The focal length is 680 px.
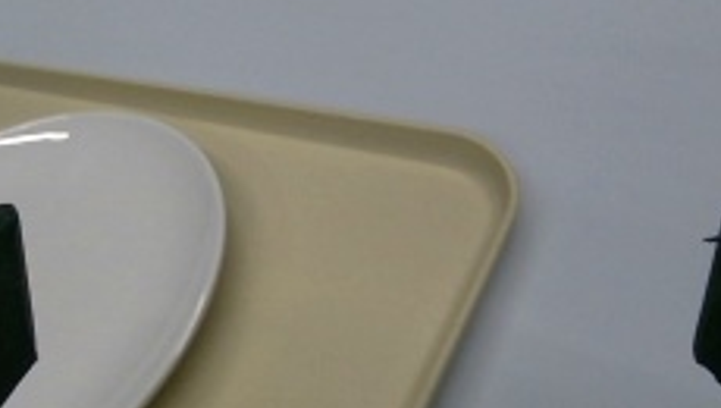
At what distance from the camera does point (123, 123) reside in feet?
1.036

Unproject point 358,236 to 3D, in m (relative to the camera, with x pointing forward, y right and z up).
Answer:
(0.248, -0.001, -0.012)

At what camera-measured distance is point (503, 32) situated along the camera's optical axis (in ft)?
1.075

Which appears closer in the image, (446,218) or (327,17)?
(446,218)

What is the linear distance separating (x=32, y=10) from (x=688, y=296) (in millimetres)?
433

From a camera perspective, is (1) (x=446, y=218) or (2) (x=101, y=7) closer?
(1) (x=446, y=218)

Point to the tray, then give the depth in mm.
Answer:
[374, 296], 228 mm

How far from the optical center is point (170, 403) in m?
0.214

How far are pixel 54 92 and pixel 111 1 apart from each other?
104mm

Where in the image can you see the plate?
[108, 271]

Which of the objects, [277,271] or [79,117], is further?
[79,117]

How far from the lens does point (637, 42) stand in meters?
0.303

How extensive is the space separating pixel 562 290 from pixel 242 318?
0.105 metres

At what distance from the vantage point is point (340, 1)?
0.378 meters

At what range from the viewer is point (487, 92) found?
299 mm

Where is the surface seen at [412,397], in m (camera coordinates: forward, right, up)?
(0.200, 0.015, -0.056)

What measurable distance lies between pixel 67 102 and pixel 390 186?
20.0 centimetres

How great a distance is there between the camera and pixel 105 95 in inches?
13.62

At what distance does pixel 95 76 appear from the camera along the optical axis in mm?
346
